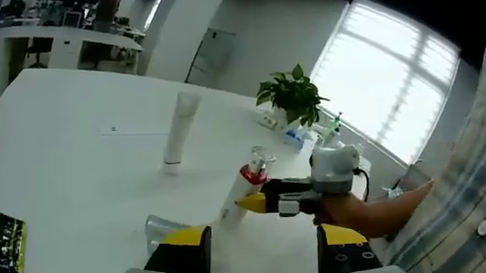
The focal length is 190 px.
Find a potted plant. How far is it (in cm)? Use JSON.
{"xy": [292, 94], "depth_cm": 96.9}
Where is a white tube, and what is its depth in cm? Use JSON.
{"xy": [189, 101], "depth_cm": 33.2}
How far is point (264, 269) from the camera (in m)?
0.28
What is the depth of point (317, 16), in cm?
229.2
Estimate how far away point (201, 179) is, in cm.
42.9
